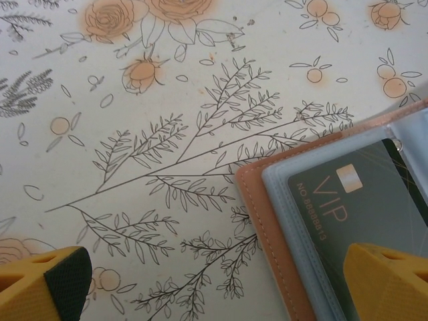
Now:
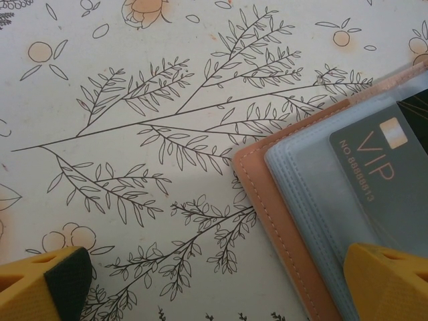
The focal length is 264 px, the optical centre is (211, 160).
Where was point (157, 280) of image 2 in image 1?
[175, 310]
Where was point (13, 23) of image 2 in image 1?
[37, 105]
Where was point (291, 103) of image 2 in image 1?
[275, 140]
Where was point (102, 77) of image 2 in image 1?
[112, 139]
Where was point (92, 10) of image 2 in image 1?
[98, 84]
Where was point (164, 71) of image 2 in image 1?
[162, 127]
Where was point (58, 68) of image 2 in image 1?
[75, 137]
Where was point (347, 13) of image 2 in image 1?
[317, 52]
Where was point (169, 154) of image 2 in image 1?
[174, 199]
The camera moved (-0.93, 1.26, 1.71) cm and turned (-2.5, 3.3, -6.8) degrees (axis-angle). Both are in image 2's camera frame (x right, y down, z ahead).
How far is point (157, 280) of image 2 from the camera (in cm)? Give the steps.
Same point in image 1: (175, 310)
Lens distortion: small
Corrected for the turn = (175, 310) rotated by (2.5, -3.3, 6.8) degrees = (144, 291)
Parallax in x = 144 − 157 = -13 px
Pixels from centre = 144 − 211 = -67 px
Depth = (focal length × move right − pixels from centre × move ahead) / parallax = (264 × (-0.93) − (-67) × 1.71) / (-13) = (-245.52 − (-114.57)) / (-13) = -130.95 / (-13) = 10.1 cm
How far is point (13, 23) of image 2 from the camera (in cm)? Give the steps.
Same point in image 1: (37, 105)
Lens distortion: small
Corrected for the turn = (37, 105) rotated by (2.5, -3.3, 6.8) degrees = (21, 68)
Parallax in y = 68 − 23 = 45 px
Pixels from centre = 68 − 160 = -92 px
Depth = (focal length × move down − pixels from centre × move ahead) / parallax = (264 × 1.26 − (-92) × 1.71) / 45 = (332.64 − (-157.32)) / 45 = 489.96 / 45 = 10.9 cm
